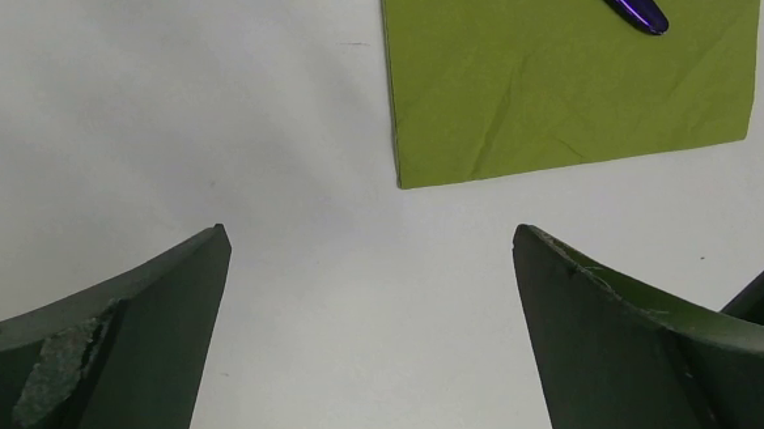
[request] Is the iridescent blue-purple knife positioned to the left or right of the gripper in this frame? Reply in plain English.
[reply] From what I can see, right.
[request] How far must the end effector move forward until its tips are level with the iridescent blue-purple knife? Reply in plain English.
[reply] Roughly 139 millimeters ahead of the tips.
